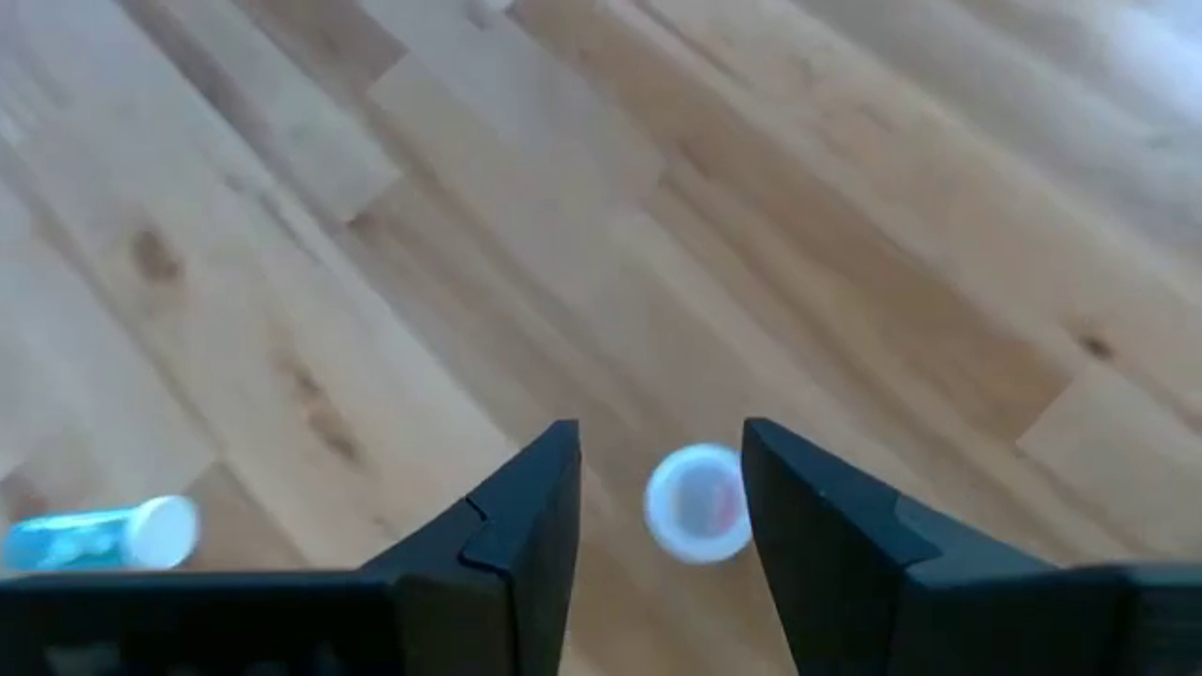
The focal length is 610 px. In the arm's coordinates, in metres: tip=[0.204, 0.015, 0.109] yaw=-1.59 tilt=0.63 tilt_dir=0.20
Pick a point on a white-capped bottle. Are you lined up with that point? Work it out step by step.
White-capped bottle: pixel (697, 500)
Spot straight below the gripper: (687, 462)
Gap right in the image ≈ 0.002 m
Gap up in the image ≈ -0.010 m
Image right, in the arm's axes = (cos(yaw), sin(yaw)) = (cos(-1.59), sin(-1.59)) = (-0.019, -1.000)
Image up, in the arm's axes = (-sin(yaw), cos(yaw)) = (1.000, -0.019)
Move = gap right × image right + gap up × image up = 0.002 × (-0.019, -1.000) + (-0.010) × (1.000, -0.019) = (-0.010, -0.002) m
Goal = tip + move = (0.204, 0.015) + (-0.010, -0.002) = (0.194, 0.013) m
Length of the move = √((-0.010)² + (-0.002)²) = 0.010 m
Lined up (within 0.02 m)? 0.010 < 0.02, so yes
